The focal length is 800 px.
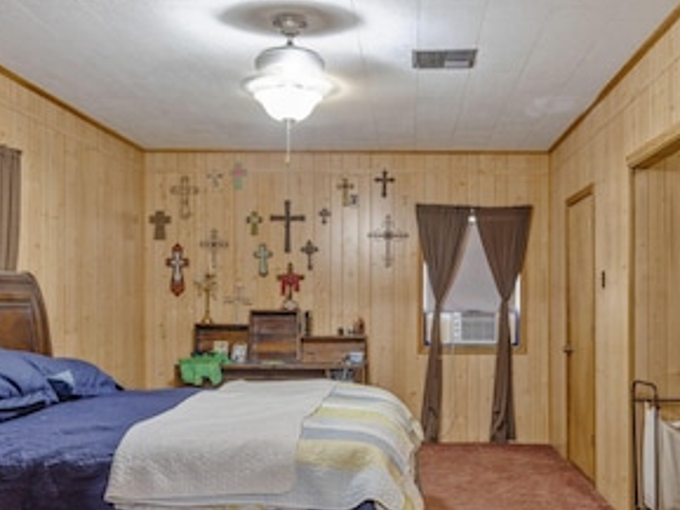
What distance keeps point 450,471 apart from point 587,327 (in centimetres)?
149

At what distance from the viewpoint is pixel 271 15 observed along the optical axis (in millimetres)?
3915

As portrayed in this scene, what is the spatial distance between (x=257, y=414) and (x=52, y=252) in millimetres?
2729

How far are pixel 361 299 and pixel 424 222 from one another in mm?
891

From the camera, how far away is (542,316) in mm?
6973

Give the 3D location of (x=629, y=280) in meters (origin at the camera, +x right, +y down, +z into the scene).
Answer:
(1.63, 0.15, 4.35)

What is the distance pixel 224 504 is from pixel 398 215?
15.0 ft

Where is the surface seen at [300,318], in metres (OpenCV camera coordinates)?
(-0.33, 0.56, 6.98)

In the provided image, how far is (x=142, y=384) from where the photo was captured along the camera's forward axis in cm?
708

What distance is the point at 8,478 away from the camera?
9.44 ft

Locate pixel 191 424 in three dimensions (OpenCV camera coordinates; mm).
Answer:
(-574, 669, 3173)

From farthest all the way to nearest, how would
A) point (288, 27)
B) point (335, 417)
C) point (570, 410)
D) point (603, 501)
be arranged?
point (570, 410) → point (603, 501) → point (288, 27) → point (335, 417)

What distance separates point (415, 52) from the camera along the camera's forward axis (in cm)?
443

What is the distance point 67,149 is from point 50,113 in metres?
0.32

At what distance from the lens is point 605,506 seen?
4.80 m

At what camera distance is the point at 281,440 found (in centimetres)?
284

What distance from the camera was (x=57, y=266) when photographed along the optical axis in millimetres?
5564

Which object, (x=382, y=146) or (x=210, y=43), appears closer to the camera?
(x=210, y=43)

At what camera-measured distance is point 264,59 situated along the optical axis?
4.19 metres

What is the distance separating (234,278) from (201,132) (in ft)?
4.37

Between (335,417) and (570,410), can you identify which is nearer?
(335,417)

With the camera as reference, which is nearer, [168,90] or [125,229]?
[168,90]

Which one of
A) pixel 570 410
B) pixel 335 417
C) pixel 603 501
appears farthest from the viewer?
pixel 570 410
